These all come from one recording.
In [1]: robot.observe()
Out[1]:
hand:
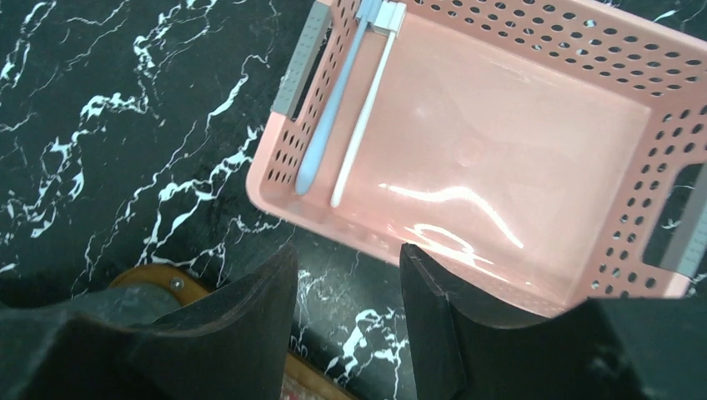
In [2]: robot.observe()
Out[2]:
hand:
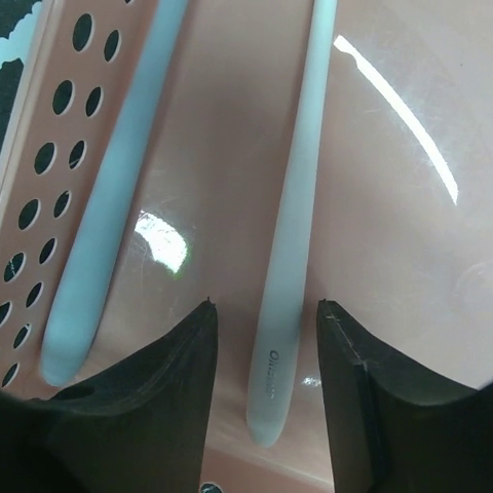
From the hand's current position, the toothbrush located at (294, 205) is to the right.
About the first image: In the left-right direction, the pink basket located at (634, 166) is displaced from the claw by 249mm to the right.
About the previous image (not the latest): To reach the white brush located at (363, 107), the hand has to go right.
